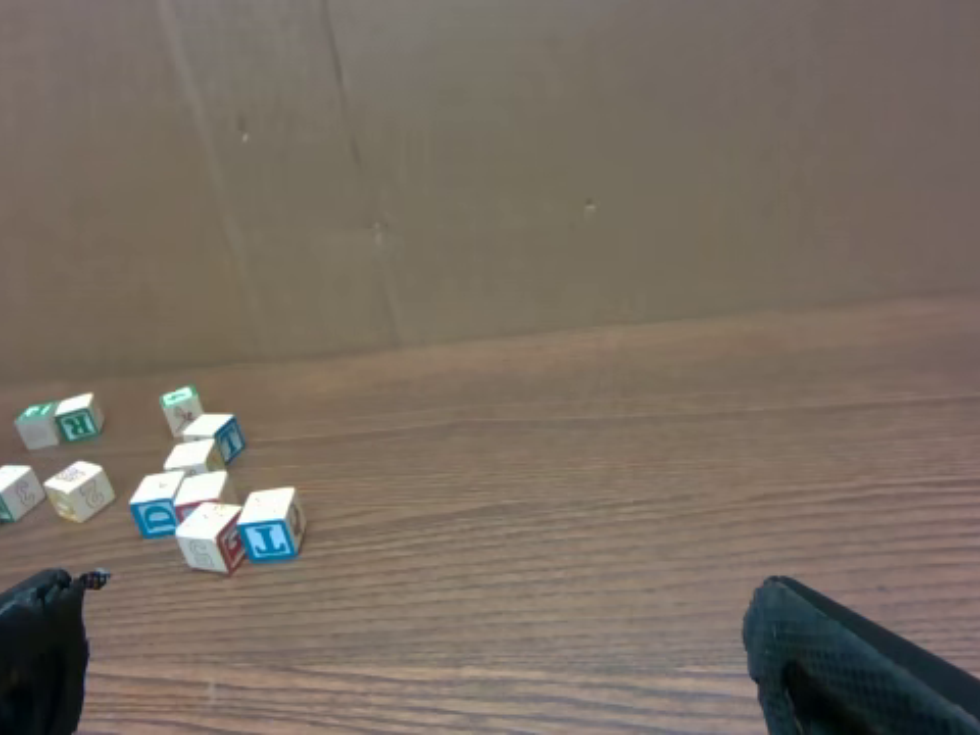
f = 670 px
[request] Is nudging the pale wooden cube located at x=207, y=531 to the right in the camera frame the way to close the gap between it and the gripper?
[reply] yes
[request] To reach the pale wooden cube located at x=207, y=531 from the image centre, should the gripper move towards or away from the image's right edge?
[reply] away from
